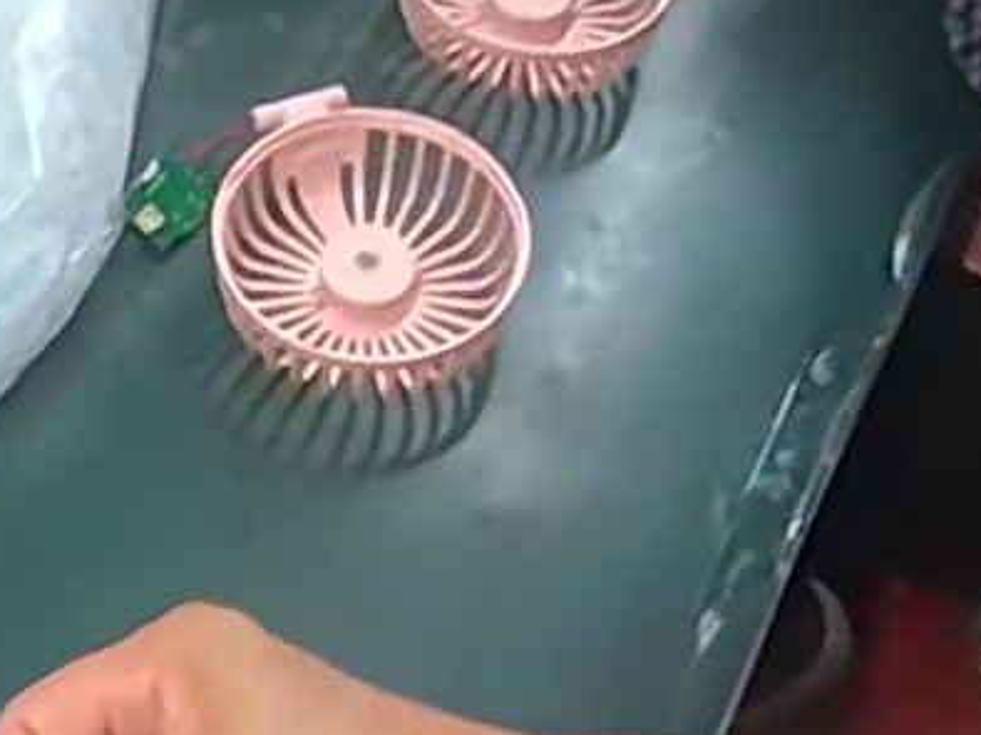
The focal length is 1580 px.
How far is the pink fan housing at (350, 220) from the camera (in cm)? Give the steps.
Edge pixels: (207, 232), (532, 232)
Physical size: about 9.5 cm
Size in pixels = 532 - 207 = 325 px
Distance from the camera = focal length * physical size / size in pixels = 1580 * 9.5 / 325 = 46.2 cm
